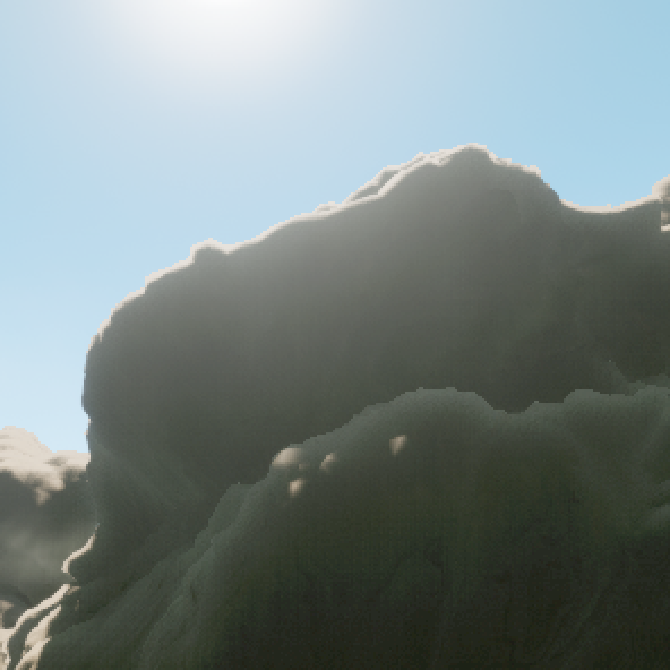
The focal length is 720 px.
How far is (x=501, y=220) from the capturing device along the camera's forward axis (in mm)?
50041

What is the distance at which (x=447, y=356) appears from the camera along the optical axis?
46.7 meters

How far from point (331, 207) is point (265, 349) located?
11633 mm

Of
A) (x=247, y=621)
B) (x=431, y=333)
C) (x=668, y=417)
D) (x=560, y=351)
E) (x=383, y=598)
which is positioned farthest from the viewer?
(x=560, y=351)

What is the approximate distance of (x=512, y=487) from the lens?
26.8m

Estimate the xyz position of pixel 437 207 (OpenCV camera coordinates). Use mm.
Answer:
(6883, -8841, 50352)

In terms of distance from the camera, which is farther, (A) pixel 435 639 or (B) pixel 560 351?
(B) pixel 560 351

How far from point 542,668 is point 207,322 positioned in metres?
32.7

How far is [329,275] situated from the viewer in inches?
1874

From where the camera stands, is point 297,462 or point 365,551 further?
point 297,462

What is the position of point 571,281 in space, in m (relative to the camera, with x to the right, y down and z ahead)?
(16.80, -3.91, 53.98)

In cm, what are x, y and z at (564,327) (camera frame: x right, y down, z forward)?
(1557, -62, 5163)

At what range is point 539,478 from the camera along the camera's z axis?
27688 millimetres

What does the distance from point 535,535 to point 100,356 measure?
123 ft

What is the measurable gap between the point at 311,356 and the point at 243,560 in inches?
837

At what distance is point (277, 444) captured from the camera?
4679 cm

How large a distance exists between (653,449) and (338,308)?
19417 mm

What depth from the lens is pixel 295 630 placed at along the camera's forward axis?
25.9 metres

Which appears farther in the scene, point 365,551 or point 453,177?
point 453,177

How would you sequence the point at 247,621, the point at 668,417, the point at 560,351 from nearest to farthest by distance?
the point at 247,621 < the point at 668,417 < the point at 560,351

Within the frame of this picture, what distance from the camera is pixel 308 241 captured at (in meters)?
48.9

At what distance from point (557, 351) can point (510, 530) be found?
27.1m

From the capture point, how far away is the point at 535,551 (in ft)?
86.0
